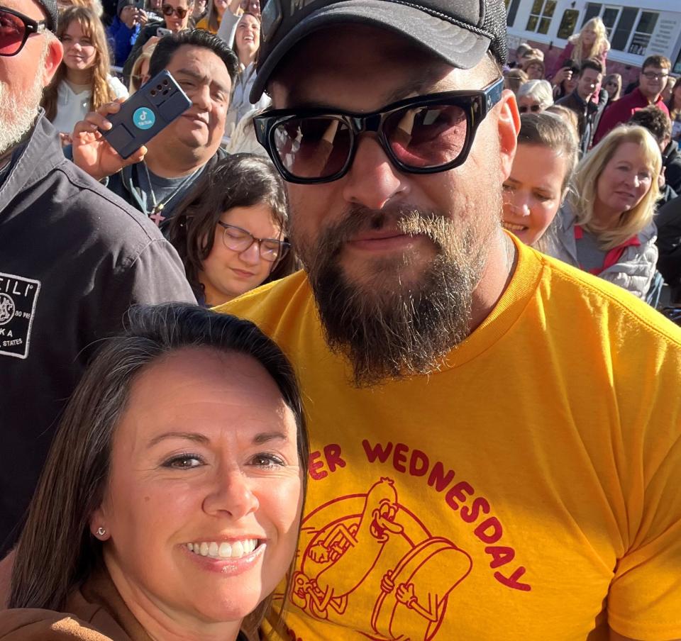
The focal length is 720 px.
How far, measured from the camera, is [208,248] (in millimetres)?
2938

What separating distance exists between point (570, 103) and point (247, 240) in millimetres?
6252

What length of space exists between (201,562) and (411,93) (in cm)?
93

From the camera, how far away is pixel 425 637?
4.46 ft

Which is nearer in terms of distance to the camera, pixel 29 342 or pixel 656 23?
pixel 29 342

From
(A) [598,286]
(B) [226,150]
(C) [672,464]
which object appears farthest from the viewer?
(B) [226,150]

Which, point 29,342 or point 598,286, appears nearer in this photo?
point 598,286

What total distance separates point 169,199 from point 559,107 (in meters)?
3.40

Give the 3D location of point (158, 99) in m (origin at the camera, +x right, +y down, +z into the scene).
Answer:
(-0.68, -0.83, 2.69)

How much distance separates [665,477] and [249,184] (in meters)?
2.08

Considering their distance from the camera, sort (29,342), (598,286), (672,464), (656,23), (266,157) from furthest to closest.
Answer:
(656,23)
(266,157)
(29,342)
(598,286)
(672,464)

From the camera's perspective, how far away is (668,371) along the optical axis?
4.26ft

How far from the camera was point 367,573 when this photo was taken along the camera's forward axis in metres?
1.41

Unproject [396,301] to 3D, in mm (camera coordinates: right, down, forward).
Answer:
(107, -36, 1363)

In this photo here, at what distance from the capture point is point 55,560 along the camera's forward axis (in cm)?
138

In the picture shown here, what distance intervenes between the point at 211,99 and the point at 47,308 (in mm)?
2125

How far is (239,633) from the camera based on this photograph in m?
1.48

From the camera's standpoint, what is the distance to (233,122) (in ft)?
17.6

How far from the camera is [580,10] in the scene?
2425 cm

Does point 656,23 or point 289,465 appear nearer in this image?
point 289,465

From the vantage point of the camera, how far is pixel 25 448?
1846 millimetres

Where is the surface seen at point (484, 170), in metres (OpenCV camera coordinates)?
(0.28, -0.29, 1.41)

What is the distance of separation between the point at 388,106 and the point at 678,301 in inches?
189
